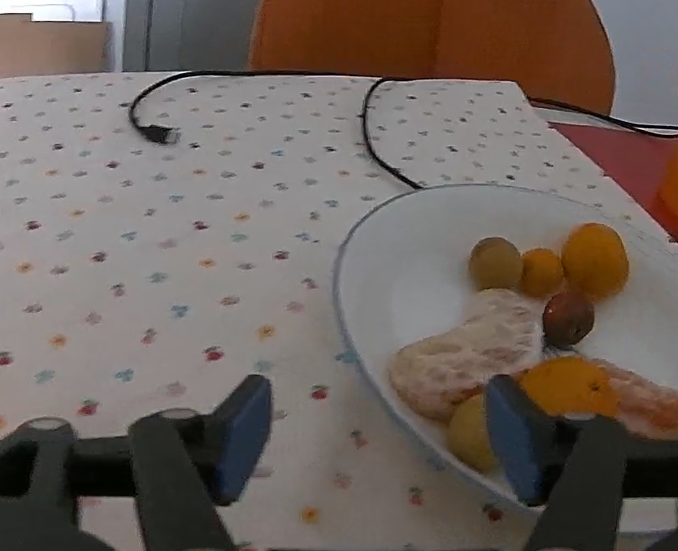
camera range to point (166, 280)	0.270 m
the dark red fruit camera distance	0.259 m
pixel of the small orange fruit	(541, 271)
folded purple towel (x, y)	Not in frame
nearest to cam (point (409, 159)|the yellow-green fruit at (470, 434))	The yellow-green fruit at (470, 434)
